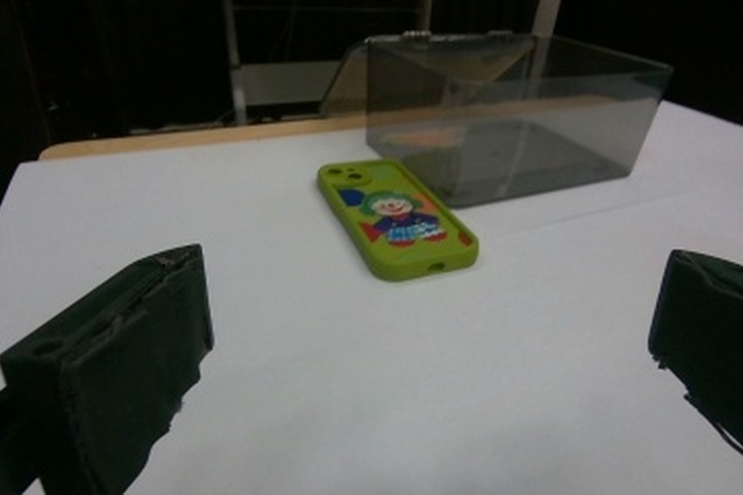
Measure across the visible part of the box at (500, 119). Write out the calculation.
Real span ≈ 25.5 cm
Edges: (368, 119), (651, 119)
Span in pixels = 651 − 368 = 283 px
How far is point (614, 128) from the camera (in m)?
0.382
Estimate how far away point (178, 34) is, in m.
1.522
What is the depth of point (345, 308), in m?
0.253
